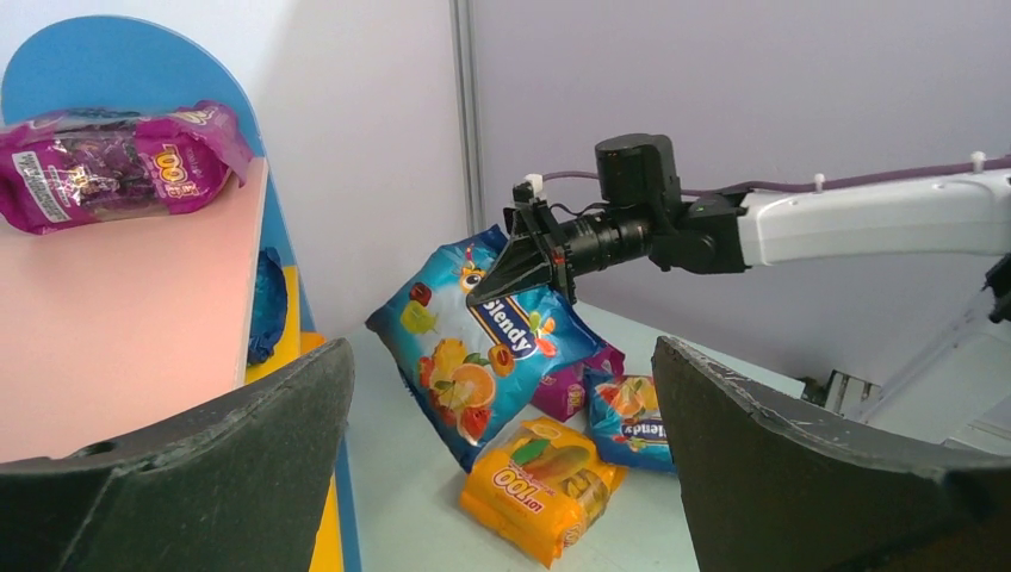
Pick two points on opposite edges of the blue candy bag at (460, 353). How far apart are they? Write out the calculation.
Actual size ~ 14.5 cm
Edges: (414, 396), (529, 290)
Apparent size = sqrt((529 - 414)**2 + (396 - 290)**2) = 156 px
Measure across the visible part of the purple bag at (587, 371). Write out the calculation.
Actual size ~ 15.0 cm
Edges: (541, 410), (615, 349)
Apparent size = sqrt((615 - 541)**2 + (410 - 349)**2) = 96 px
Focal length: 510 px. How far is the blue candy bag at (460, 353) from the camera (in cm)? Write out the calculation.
Distance from the camera = focal length * actual size / apparent size = 510 * 14.5 / 156 = 47.4 cm
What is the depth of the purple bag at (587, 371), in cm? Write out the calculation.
Distance from the camera = focal length * actual size / apparent size = 510 * 15.0 / 96 = 79.7 cm
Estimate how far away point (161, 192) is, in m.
0.389
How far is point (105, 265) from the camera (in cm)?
33.7
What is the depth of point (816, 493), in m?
0.071
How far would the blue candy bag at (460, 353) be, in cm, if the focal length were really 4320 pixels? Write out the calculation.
Distance from the camera = focal length * actual size / apparent size = 4320 * 14.5 / 156 = 401.5 cm
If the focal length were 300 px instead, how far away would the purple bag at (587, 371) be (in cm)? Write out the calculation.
Distance from the camera = focal length * actual size / apparent size = 300 * 15.0 / 96 = 46.9 cm
